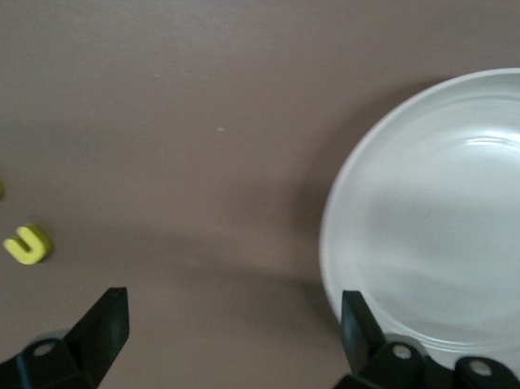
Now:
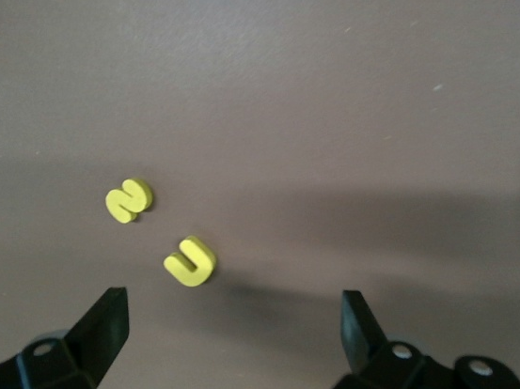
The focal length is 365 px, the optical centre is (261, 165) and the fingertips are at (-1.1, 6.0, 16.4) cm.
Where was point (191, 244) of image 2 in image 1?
[27, 231]
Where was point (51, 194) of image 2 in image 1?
out of view
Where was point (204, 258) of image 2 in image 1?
[38, 242]
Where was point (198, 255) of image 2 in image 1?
[33, 239]
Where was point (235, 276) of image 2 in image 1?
[65, 258]
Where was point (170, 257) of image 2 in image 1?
[9, 240]
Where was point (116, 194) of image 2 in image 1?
out of view
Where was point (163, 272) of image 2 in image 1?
[2, 252]
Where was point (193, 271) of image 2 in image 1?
[28, 252]
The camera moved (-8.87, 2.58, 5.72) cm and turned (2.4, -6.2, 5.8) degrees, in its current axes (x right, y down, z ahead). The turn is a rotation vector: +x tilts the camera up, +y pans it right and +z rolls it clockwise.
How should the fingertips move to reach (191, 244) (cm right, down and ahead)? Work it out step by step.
Match in image 1: (27, 231)
Lens distortion: small
With the camera's turn undone = (27, 231) rotated by (-2.4, 6.2, -5.8) degrees = (85, 263)
Parallax in x = 85 - 191 = -106 px
Pixels from centre = 85 - 261 = -176 px
Depth = (focal length · move right - pixels from centre · move ahead) / parallax = (365 · (-8.87) - (-176) · 5.72) / (-106) = (-3237.55 - (-1006.72)) / (-106) = -2230.83 / (-106) = 21.0 cm
Right of the camera = (x - centre x) · depth / focal length = (191 - 261) · 21.0 / 365 = -4.0 cm
Down from the camera = (y - centre y) · depth / focal length = (244 - 165) · 21.0 / 365 = 4.5 cm
From the fingertips = (right, down, depth) - fingertips = (-4.0, 4.5, 21.0) - (-1.1, 6.0, 16.4) = (-2.9, -1.5, 4.6) cm
Would the fingertips close on that exact spot? no
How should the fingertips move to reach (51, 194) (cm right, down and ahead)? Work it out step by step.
Match in image 1: out of view, so can't triangulate
Depth by eye ≈ 22.0 cm
Right of the camera ≈ -12.8 cm
Down from the camera ≈ 1.8 cm
From the fingertips = (right, down, depth) - fingertips = (-12.8, 1.8, 22.0) - (-1.1, 6.0, 16.4) = (-11.7, -4.2, 5.6) cm
Would the fingertips close on that exact spot? no
